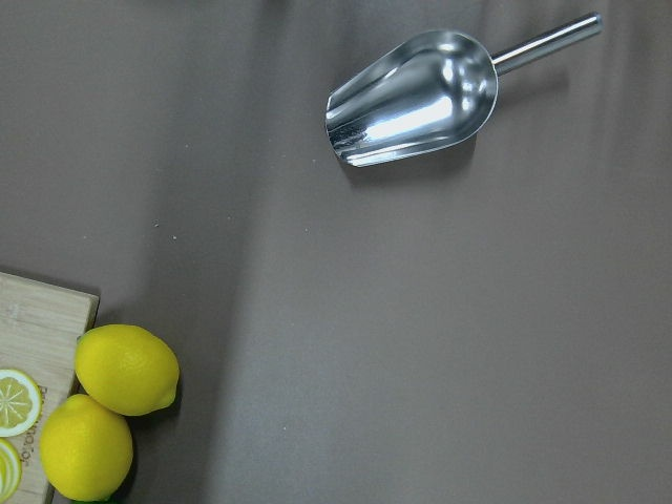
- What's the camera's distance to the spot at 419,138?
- about 0.422 m
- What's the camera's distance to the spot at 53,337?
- about 0.418 m
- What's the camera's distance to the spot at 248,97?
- about 0.442 m
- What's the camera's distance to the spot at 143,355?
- about 0.388 m
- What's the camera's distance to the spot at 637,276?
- about 0.452 m
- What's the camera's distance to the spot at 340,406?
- about 0.442 m
